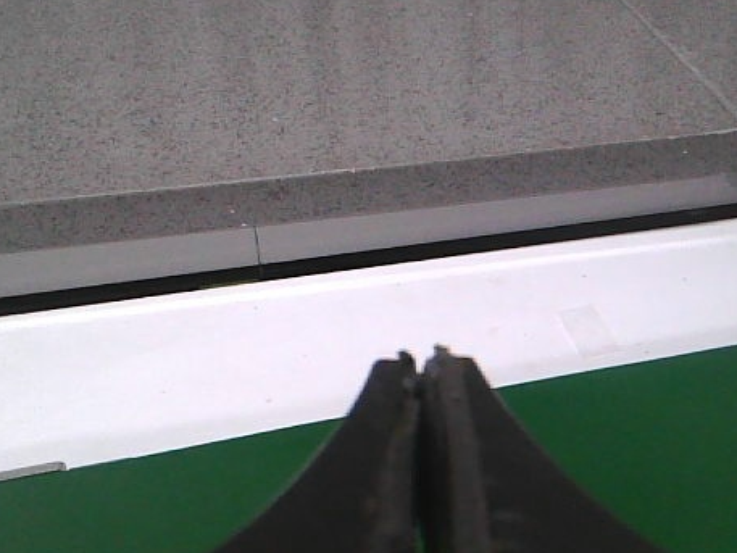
What distance is point (353,313) from the camera at, in cm? Roughly is fine.
=> Around 58 cm
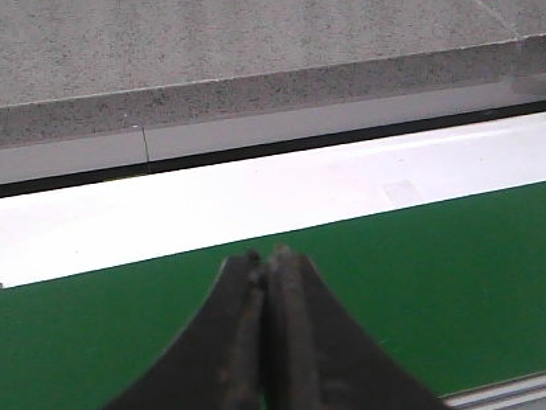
What distance is point (287,134) from the camera at, in cm? Roughly is fine.
=> Around 65 cm
